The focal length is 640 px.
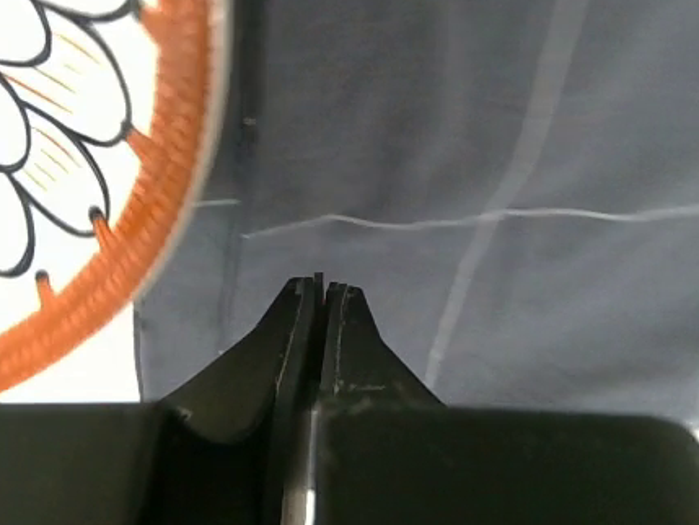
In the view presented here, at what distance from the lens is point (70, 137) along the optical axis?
4.25 inches

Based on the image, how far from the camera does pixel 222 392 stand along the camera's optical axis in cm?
8.5

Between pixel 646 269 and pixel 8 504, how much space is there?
19.4 cm

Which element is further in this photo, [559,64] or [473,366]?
[473,366]

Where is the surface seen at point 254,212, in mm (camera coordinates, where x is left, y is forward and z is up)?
(23, 153, 12)

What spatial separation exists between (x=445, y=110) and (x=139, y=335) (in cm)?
10.6

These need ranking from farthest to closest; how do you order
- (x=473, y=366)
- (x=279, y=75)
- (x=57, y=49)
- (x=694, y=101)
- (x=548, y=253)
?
(x=473, y=366) → (x=548, y=253) → (x=694, y=101) → (x=279, y=75) → (x=57, y=49)

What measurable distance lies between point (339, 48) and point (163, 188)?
46 millimetres

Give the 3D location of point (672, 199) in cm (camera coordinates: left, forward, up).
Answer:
(-8.8, 17.4, 1.7)

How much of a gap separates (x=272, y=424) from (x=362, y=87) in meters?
0.077

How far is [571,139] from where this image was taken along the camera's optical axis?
0.498 feet

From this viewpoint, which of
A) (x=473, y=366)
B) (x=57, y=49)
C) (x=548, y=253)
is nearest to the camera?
(x=57, y=49)

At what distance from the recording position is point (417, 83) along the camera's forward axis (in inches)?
5.22

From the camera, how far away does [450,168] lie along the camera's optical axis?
0.153 m

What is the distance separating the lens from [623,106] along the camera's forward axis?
14.6 centimetres

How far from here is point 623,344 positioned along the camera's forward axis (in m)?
0.215

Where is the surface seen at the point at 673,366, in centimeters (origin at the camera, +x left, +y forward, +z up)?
(-11.3, 22.4, -3.6)

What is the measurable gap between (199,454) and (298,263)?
125mm

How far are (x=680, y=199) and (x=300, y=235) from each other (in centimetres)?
10.4

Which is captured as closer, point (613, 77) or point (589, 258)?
point (613, 77)

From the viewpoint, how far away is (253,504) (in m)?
0.065

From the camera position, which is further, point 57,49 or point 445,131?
point 445,131

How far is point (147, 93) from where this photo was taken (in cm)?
9.4
